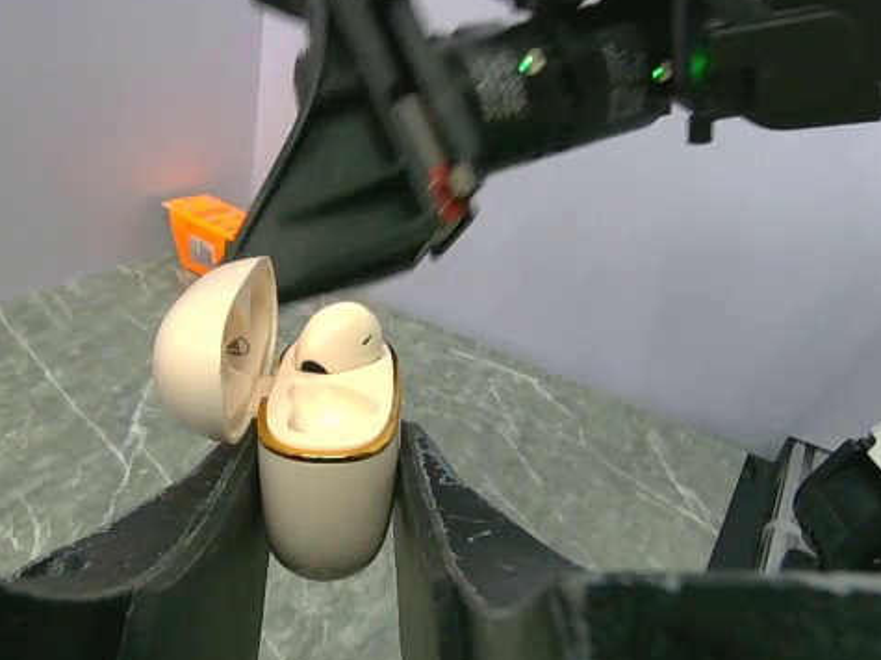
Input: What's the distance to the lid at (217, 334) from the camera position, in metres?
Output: Close to 0.107 m.
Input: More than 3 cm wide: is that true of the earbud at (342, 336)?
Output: no
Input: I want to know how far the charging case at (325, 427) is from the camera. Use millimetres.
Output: It's 111 mm away.
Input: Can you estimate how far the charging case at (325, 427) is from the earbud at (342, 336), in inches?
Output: 0.9 in or so.
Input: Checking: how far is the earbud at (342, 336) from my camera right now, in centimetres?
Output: About 13.0 cm from the camera.
